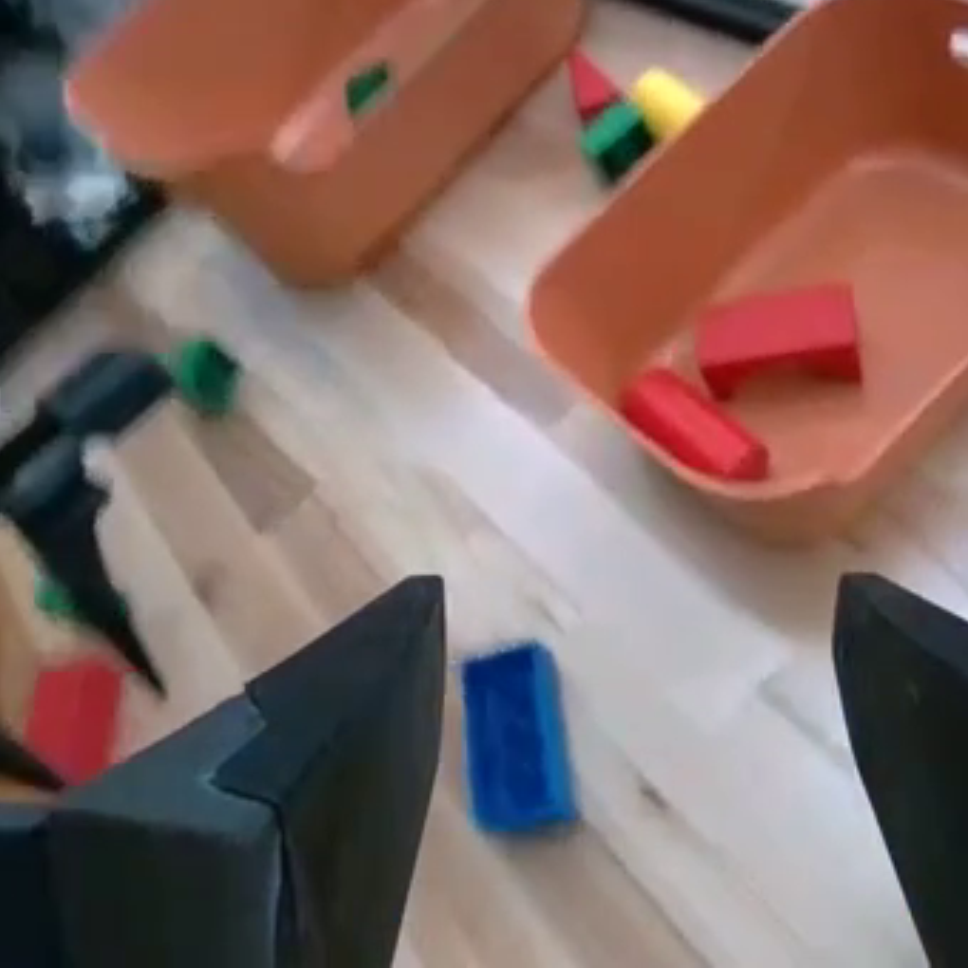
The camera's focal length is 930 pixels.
Q1. On the screen, which way vertically is the red block at (778, 328) from the small green block at (613, 140)? Up or down?
A1. down

Q2. To reach the red block at (778, 328), which way would the small green block at (613, 140) need to slide across the image, right or left?
A2. right

Q3. Is the 9 cm finger gap wide enough to fit the blue block at (519, 772)? Answer yes or no.
A3. yes

Q4. To get to the blue block at (519, 772), what vertical direction in the photo does the red block at (778, 328) need to move in?
A4. down

Q5. Look at the red block at (778, 328): is the blue block at (519, 772) to its left or its right in the photo?
A5. left

